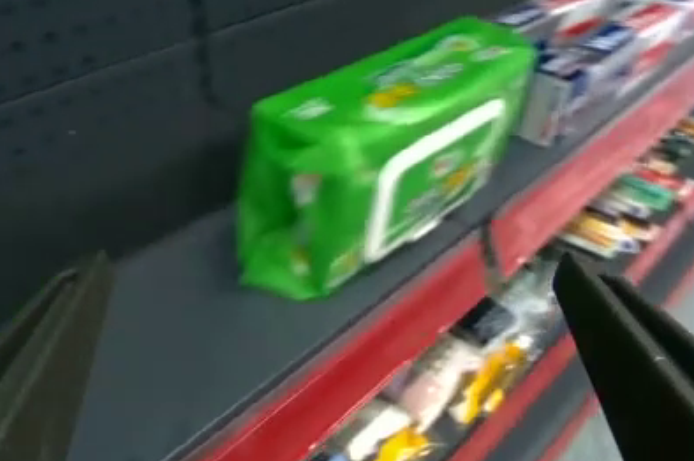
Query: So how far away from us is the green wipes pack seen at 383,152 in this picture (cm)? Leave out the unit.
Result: 28.3
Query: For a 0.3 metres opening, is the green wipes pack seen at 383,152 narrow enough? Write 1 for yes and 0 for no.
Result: 1
